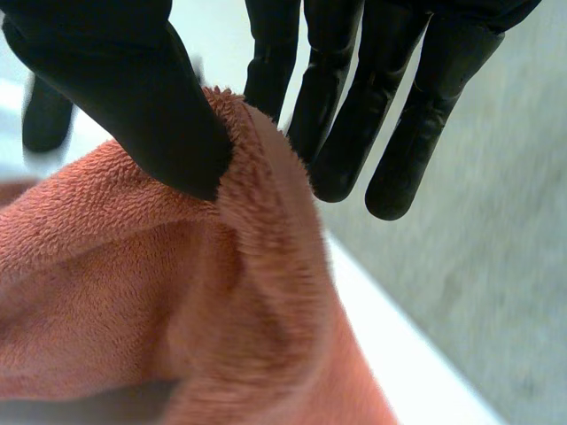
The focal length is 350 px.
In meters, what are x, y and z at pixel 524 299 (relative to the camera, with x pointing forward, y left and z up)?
(0.567, -0.401, -0.148)

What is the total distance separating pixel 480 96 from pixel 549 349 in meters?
0.45

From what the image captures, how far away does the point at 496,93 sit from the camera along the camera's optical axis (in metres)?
0.64

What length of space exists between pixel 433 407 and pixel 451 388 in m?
0.08

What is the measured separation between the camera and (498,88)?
25.14 inches

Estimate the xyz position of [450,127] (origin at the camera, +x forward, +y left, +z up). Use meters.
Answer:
(0.689, -0.338, 0.164)

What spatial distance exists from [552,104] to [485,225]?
0.23 metres

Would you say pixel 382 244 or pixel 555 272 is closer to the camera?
pixel 555 272

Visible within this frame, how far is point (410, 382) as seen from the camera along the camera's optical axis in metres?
0.54

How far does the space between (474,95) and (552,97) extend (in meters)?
0.12

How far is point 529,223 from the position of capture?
578mm

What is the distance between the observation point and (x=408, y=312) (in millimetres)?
694

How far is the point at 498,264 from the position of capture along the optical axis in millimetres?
601

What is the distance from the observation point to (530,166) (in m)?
0.59

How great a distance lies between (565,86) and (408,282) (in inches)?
16.91

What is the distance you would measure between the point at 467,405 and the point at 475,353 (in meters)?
0.09

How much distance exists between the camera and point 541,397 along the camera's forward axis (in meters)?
0.54

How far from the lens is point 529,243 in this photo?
57.4 cm

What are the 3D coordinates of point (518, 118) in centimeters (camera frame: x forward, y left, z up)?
(61.0, -42.0, 16.2)
